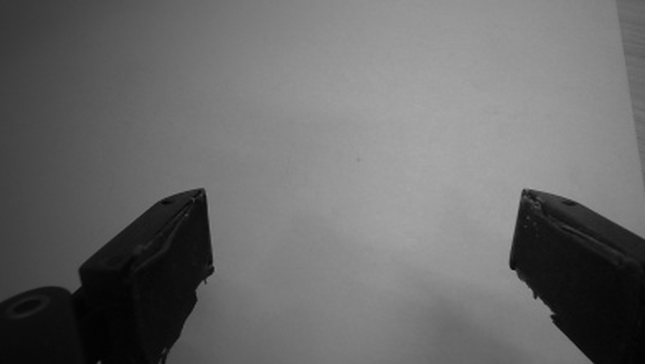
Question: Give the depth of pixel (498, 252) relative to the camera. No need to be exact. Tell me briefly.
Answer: The depth of pixel (498, 252) is 13cm.

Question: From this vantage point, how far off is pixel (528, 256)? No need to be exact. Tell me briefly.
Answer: Pixel (528, 256) has a depth from the camera of 8cm.

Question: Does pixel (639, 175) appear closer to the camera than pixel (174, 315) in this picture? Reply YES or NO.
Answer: NO

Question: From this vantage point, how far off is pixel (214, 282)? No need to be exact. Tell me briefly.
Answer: From the viewpoint of this photo, pixel (214, 282) is 12cm away.

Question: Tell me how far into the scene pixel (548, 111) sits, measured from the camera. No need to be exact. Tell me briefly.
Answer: The z-distance from the camera to pixel (548, 111) is 17cm.

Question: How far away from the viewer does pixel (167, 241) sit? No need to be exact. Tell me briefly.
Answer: The camera is separated from pixel (167, 241) by 7cm.

